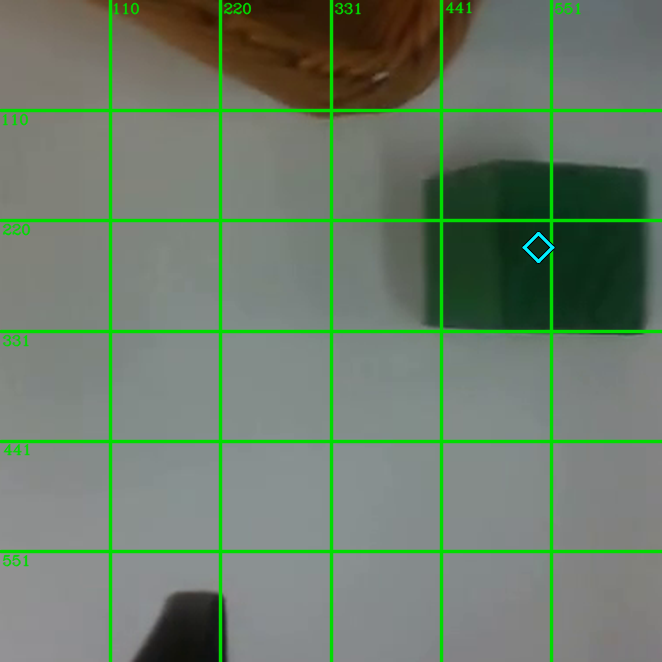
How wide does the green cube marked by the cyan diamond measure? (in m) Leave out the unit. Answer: 0.067
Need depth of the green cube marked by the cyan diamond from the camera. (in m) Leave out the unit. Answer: 0.305
